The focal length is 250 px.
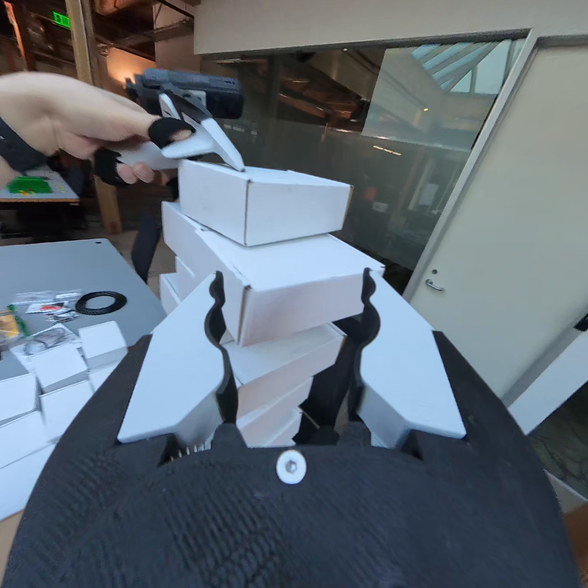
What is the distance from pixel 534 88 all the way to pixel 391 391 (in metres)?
2.261

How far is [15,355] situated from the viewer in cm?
92.9

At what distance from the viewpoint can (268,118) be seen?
2.836 m

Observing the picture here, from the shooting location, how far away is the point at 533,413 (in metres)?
1.728

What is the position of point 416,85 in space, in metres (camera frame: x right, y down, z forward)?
(0.887, -1.502, 1.802)

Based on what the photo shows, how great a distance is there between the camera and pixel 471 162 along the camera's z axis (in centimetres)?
163.6

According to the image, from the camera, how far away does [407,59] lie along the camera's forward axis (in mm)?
1804

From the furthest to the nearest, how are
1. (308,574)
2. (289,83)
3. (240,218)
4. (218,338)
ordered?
(289,83), (240,218), (218,338), (308,574)

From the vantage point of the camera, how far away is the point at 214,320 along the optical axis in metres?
0.100

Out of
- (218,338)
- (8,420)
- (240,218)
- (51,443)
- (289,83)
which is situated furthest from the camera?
(289,83)

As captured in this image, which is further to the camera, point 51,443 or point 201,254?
point 51,443

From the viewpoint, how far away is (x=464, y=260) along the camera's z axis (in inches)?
73.47

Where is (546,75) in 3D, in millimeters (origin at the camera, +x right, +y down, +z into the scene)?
(1405, -1217, 1382)

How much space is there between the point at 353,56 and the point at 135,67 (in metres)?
5.189

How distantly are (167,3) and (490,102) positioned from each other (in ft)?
15.262

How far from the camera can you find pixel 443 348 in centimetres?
8.2

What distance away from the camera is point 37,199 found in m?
2.263

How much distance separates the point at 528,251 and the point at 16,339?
265.7 cm

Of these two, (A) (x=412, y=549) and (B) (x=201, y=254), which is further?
(B) (x=201, y=254)

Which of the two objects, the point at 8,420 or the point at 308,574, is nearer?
the point at 308,574

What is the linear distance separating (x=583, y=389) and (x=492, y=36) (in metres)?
3.493

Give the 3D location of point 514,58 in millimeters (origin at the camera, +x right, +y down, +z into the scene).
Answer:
(1278, -1366, 1440)

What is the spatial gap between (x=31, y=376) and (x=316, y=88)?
9.430ft
